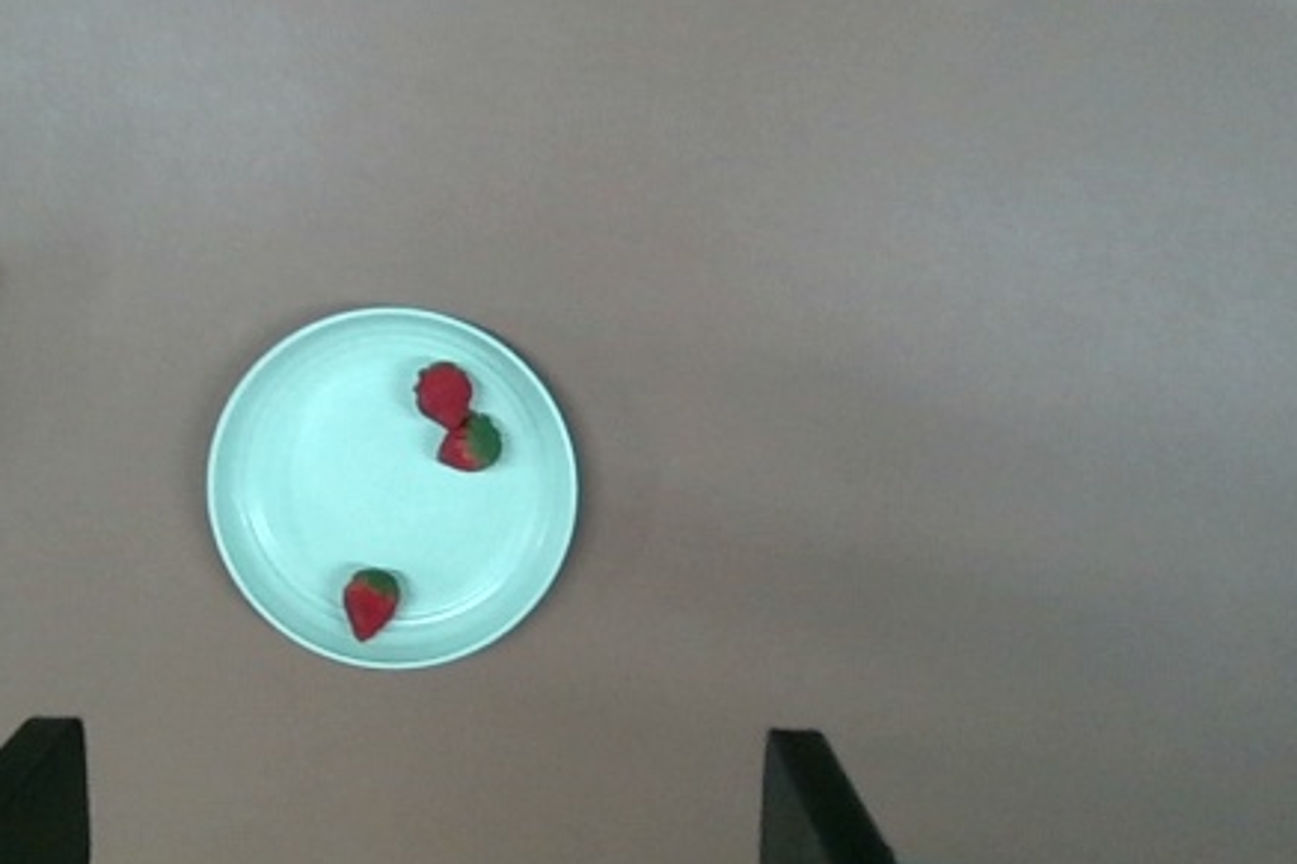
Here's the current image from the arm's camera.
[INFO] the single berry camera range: 62.6 centimeters.
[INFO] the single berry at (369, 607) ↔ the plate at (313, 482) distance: 7.6 centimeters.
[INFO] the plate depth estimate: 64.2 centimeters.
